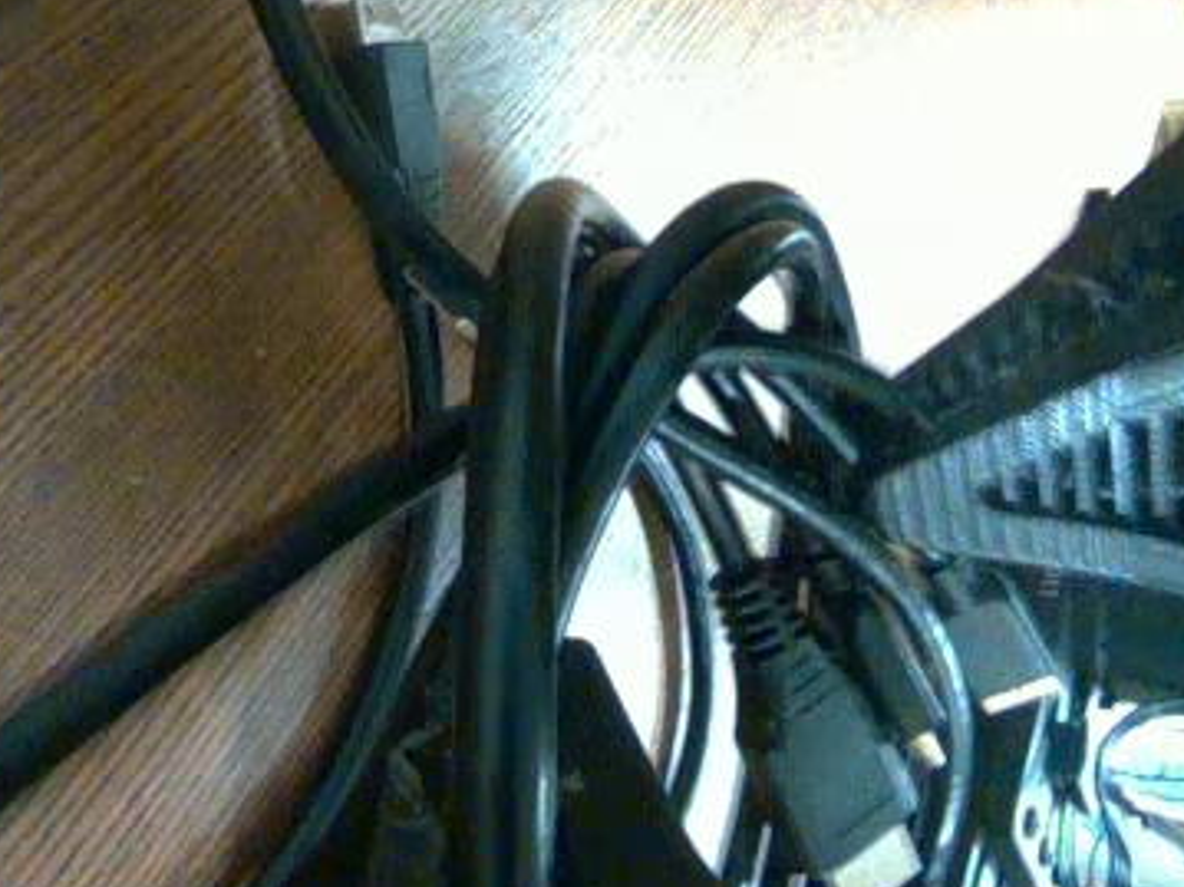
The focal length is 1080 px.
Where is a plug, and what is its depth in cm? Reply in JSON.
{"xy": [829, 769], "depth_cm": 15.3}
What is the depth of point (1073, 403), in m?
0.14
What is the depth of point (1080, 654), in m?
0.35
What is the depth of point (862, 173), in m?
0.30
